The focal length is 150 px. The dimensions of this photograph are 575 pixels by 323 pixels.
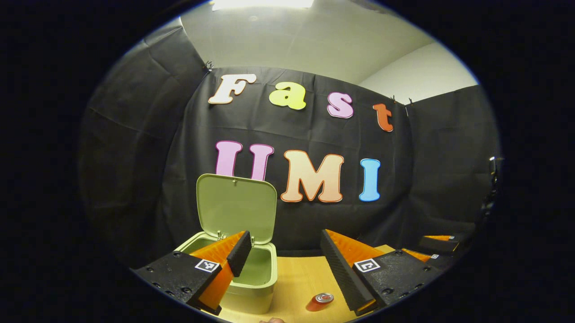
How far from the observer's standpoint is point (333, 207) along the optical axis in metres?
0.697

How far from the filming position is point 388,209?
28.13 inches

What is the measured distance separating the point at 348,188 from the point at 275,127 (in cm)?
54.3

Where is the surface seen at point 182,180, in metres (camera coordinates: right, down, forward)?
(-0.605, 0.107, 0.640)

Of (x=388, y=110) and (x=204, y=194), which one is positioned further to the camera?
(x=388, y=110)

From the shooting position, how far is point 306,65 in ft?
4.973

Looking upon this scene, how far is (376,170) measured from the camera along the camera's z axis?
72.5cm

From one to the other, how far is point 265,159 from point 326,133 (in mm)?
371

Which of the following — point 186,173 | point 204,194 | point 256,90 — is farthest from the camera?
point 256,90

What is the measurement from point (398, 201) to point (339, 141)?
25.06 inches

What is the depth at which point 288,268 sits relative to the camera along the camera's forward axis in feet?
1.514

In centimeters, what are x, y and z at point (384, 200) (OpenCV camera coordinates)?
(60.9, 26.2, 71.0)

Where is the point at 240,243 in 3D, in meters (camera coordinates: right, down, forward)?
(-0.044, 0.084, 0.106)

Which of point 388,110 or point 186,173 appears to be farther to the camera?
point 388,110

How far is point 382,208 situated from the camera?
711 mm

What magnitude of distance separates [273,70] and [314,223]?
3.637 ft

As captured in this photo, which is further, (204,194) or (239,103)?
(239,103)

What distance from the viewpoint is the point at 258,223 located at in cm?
29.0

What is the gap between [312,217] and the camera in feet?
2.259

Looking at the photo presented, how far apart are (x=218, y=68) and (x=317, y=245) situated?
1.500 meters

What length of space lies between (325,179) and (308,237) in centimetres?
38.4

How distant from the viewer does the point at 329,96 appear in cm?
78.1

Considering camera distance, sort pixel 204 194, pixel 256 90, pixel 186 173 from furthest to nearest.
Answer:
pixel 256 90 → pixel 186 173 → pixel 204 194
